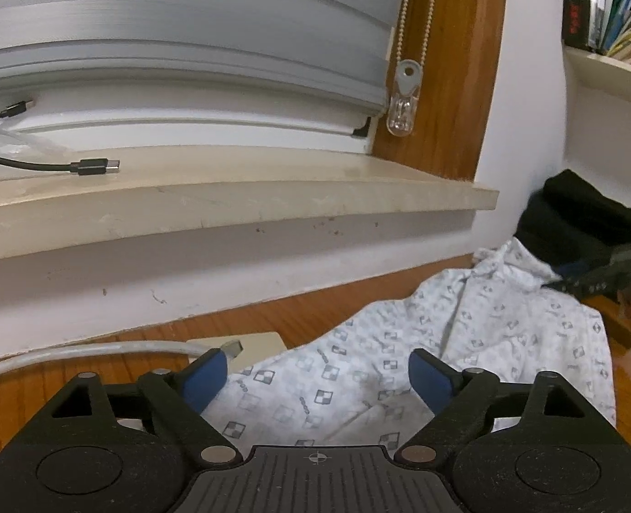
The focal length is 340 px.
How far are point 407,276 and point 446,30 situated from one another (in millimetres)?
290

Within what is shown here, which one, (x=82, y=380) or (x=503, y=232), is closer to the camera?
(x=82, y=380)

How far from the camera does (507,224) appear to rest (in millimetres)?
577

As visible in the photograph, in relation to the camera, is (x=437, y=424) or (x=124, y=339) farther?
(x=124, y=339)

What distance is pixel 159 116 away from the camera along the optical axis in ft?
0.827

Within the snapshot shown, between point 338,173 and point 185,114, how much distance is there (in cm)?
14.4

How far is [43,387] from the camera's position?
14.7 cm

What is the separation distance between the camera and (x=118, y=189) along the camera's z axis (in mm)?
142

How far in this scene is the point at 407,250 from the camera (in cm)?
38.7

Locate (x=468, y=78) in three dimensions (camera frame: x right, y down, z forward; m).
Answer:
(0.167, -0.197, 0.318)

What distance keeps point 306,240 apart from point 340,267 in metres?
0.055

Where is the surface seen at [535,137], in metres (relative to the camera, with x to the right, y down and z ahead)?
(0.424, -0.233, 0.542)

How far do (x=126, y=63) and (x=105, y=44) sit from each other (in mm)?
25

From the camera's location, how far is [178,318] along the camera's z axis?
0.237 meters

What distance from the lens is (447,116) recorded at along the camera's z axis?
34.1 cm

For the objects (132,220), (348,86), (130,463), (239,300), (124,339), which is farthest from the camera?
(348,86)

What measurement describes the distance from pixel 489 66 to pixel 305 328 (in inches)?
14.12

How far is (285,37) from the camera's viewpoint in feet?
0.894

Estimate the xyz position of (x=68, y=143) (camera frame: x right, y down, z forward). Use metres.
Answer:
(-0.189, -0.089, 0.206)

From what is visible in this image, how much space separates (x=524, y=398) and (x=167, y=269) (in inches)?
8.44

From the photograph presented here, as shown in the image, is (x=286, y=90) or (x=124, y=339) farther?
(x=286, y=90)

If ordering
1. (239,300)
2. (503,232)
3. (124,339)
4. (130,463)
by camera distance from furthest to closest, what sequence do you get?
(503,232) > (239,300) > (124,339) > (130,463)

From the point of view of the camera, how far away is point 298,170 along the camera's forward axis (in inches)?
9.23
